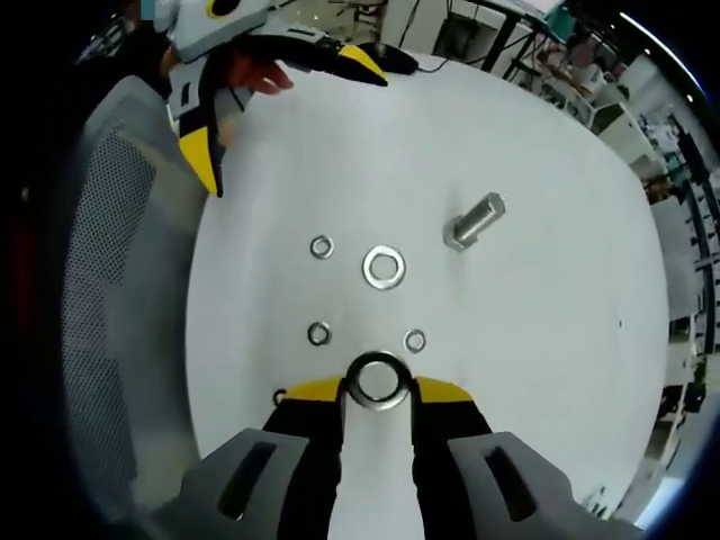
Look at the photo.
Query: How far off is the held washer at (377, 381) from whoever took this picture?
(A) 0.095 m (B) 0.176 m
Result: B
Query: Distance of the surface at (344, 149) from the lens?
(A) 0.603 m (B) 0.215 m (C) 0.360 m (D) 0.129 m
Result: B
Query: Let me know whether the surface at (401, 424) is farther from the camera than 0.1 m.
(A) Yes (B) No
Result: A
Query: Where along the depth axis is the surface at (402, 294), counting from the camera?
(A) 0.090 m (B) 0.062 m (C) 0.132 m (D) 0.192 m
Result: D
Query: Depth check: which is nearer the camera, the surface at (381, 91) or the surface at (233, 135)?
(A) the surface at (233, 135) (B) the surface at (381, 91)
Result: A
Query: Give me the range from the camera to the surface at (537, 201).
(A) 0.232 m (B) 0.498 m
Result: A
